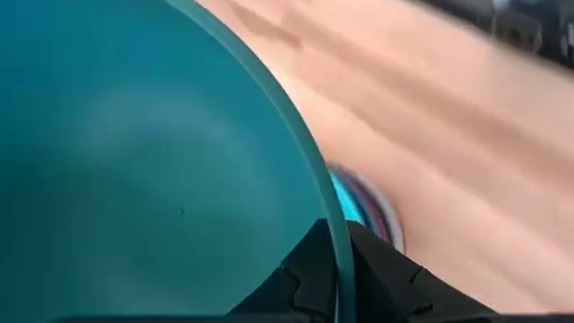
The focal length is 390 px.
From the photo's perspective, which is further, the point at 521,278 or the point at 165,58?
the point at 521,278

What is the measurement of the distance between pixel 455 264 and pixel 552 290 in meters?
0.08

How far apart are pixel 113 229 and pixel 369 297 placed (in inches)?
4.37

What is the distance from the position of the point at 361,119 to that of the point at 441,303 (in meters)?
0.38

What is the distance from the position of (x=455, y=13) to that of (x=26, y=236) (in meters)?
0.42

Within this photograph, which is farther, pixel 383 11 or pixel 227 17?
pixel 227 17

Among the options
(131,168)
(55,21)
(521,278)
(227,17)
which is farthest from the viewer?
(227,17)

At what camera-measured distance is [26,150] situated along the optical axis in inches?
5.53

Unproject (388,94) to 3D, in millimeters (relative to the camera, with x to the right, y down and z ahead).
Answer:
(111, -73, 417)

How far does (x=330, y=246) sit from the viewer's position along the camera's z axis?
85 mm

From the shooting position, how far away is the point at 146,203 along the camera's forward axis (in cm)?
14.4

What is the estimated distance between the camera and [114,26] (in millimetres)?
114

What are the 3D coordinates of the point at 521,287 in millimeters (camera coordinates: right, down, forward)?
(213, 115, 336)

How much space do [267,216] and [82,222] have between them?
7.6cm

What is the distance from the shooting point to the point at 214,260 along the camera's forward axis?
137mm

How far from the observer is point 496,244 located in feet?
1.15

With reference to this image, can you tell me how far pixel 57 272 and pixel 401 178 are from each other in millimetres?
324

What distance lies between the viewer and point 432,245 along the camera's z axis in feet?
1.23

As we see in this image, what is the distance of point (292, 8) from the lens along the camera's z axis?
48.5 cm

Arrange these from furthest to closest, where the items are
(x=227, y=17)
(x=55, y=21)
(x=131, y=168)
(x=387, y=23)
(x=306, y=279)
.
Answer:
(x=227, y=17), (x=387, y=23), (x=131, y=168), (x=55, y=21), (x=306, y=279)

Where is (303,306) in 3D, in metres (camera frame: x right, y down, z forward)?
(0.003, 0.023, 0.060)

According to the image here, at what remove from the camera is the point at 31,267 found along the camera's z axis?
0.15 m

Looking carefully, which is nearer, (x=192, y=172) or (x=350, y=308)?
(x=350, y=308)
